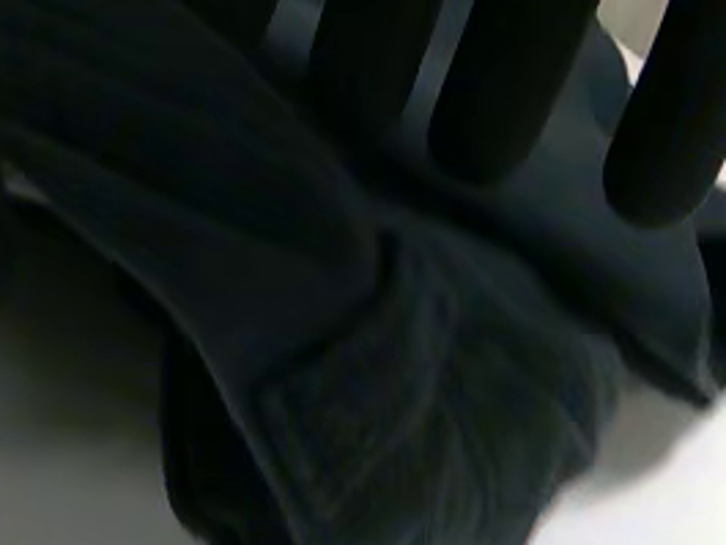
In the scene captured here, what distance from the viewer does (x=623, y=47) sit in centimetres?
69.5

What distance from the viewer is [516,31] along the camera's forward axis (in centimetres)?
14.3

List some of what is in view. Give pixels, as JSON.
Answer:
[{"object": "dark garment", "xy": [368, 371]}]

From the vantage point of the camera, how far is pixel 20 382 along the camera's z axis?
0.19 meters

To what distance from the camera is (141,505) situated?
0.19 meters

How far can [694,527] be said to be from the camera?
0.905ft
